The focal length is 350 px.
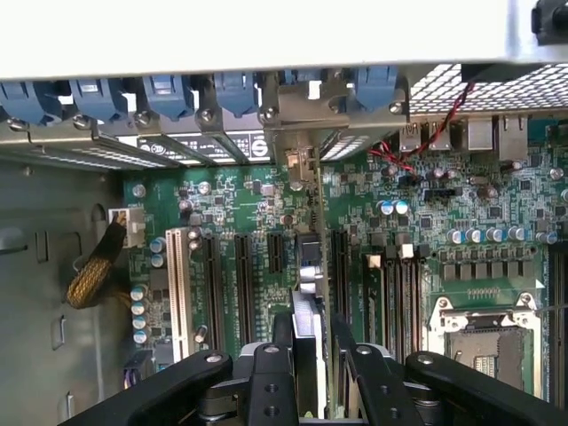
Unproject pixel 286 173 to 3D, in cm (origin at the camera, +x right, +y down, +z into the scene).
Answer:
(0.2, -2.8, 22.3)

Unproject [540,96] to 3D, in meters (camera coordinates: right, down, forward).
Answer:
(0.119, -0.056, 0.159)

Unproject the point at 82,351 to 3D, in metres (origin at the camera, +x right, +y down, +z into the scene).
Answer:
(-0.106, 0.071, 0.182)

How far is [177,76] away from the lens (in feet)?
0.317

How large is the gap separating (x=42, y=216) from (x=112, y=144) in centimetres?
6.0

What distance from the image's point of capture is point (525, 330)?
22.7cm

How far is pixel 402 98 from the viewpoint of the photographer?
112mm

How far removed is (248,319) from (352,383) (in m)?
0.137

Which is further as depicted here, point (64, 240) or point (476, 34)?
point (64, 240)

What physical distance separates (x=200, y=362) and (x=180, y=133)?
0.073 metres

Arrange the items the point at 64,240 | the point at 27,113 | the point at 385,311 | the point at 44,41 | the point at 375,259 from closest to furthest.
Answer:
the point at 44,41 < the point at 27,113 < the point at 64,240 < the point at 375,259 < the point at 385,311

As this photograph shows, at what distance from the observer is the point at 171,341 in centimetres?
22.5

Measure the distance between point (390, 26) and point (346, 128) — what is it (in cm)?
4.5

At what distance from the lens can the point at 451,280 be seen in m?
0.224

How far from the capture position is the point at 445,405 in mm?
93

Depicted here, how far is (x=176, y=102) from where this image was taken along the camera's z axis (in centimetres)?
10.1

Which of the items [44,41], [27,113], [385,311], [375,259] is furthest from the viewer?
[385,311]

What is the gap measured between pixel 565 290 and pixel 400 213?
125mm

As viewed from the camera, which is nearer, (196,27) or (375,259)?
(196,27)

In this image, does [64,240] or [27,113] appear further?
[64,240]

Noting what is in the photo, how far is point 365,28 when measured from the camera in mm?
70

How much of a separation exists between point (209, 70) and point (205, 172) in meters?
0.155

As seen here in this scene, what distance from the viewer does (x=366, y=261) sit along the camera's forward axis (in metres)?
0.226
